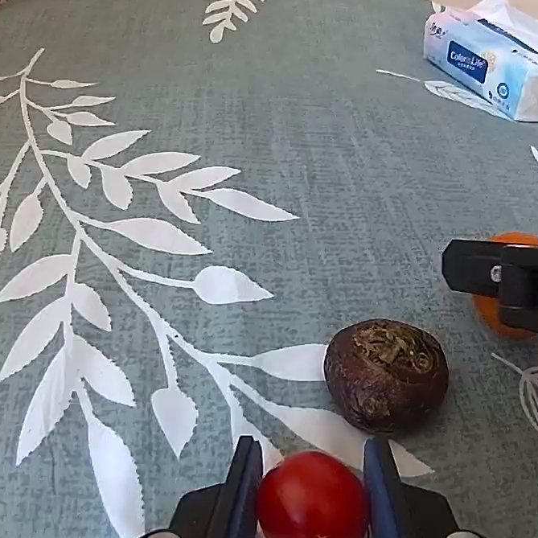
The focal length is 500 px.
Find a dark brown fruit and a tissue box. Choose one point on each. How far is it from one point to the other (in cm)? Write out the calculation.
Dark brown fruit: at (387, 368), depth ~ 14.2 cm
Tissue box: at (471, 49), depth ~ 33.5 cm
Offset across the image ~ 25.4 cm
Depth offset = 33.5 - 14.2 = 19.3 cm
Straight-line distance = sqrt(offset across the image**2 + depth offset**2) = sqrt(25.4**2 + 19.3**2) = 31.9 cm
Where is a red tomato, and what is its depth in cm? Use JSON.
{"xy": [310, 506], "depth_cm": 10.4}
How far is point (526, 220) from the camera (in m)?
0.25
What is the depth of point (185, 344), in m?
0.16
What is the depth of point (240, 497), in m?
0.10
